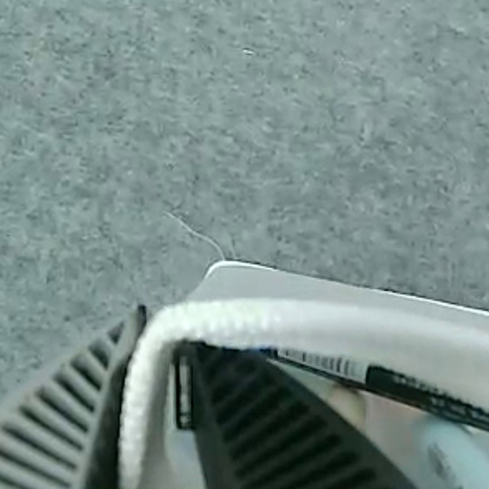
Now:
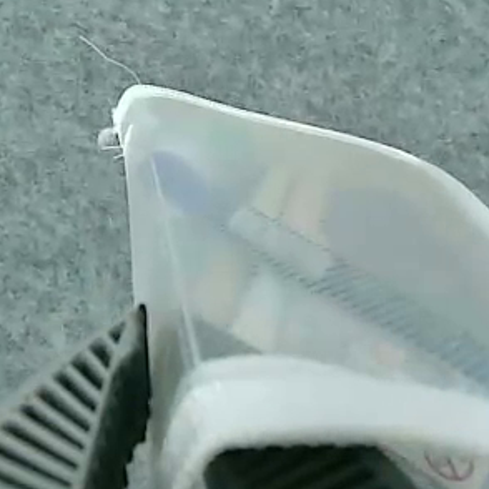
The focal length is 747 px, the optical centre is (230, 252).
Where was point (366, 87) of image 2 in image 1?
[441, 219]
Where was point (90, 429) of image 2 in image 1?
on the gripper
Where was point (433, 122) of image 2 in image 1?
out of view
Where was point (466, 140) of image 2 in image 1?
out of view
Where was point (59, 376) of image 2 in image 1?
on the gripper
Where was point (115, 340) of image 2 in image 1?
on the gripper
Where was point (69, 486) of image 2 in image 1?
on the gripper
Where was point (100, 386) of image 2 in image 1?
on the gripper
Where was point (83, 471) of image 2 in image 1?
on the gripper
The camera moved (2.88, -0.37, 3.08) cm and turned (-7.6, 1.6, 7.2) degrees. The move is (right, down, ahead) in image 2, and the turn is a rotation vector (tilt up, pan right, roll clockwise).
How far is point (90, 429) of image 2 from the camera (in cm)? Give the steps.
In image 1: it moves with the camera, so can't triangulate
Estimated depth ≈ 10.1 cm
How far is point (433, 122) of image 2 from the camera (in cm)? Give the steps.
In image 1: out of view, so can't triangulate
Estimated depth ≈ 37.7 cm
